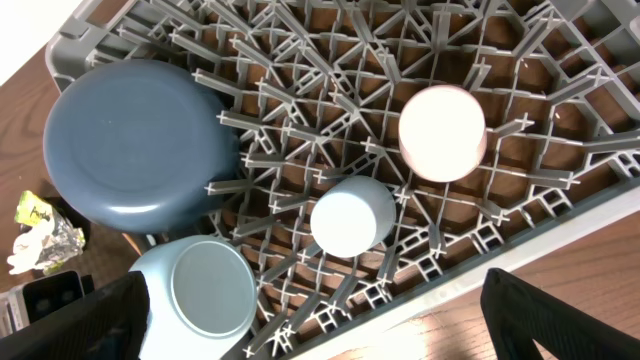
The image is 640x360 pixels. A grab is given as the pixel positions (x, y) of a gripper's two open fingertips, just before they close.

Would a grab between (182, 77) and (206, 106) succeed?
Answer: No

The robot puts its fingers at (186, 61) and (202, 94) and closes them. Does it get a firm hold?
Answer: No

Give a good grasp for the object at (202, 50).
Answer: [[185, 51], [202, 39]]

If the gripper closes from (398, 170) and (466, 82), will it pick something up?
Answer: Yes

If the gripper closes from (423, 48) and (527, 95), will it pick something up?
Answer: No

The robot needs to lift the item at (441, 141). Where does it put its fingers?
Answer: [[390, 113], [489, 163]]

